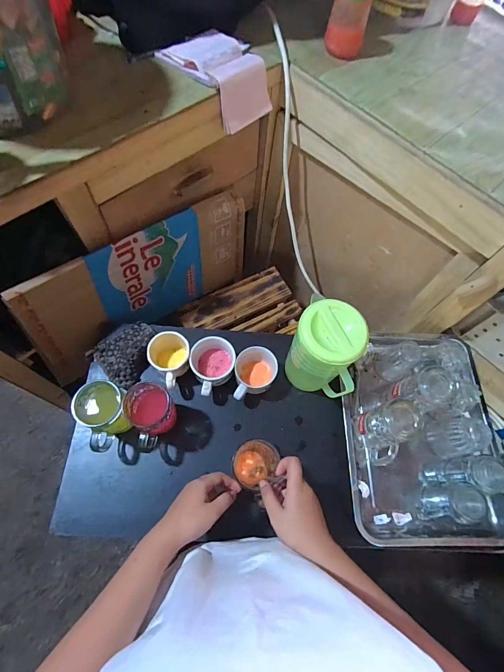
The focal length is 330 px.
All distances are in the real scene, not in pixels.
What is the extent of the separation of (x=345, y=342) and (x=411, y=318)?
14.01 inches

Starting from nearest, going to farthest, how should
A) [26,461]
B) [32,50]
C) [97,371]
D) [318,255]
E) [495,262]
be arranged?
1. [32,50]
2. [495,262]
3. [97,371]
4. [318,255]
5. [26,461]

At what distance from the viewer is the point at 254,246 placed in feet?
3.521

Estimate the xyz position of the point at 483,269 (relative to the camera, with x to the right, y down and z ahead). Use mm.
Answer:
(403, -117, 583)

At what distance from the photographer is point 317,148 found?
702mm

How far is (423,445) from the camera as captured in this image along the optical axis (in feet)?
2.218

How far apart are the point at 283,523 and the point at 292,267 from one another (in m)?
0.767

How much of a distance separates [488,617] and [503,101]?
146.9 centimetres

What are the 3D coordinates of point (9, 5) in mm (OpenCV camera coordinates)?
(-292, -399, 404)

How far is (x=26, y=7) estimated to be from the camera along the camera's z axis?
0.424m

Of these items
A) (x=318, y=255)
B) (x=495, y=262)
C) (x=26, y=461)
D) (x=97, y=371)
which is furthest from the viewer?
(x=26, y=461)

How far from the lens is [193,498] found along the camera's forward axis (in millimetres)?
474

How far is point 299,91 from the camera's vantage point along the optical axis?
0.648 meters

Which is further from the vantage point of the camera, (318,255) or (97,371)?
(318,255)

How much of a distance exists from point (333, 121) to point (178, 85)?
0.942ft

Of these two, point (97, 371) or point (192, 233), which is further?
point (192, 233)

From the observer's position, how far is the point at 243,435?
0.646 meters

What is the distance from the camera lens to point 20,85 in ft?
1.517

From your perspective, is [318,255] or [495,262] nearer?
[495,262]

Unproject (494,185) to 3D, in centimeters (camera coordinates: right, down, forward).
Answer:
(38.4, -23.9, 53.0)

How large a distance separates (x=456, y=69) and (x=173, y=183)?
59.9 centimetres

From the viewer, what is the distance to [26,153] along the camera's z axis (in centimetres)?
49.7

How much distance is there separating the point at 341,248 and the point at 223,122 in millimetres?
410
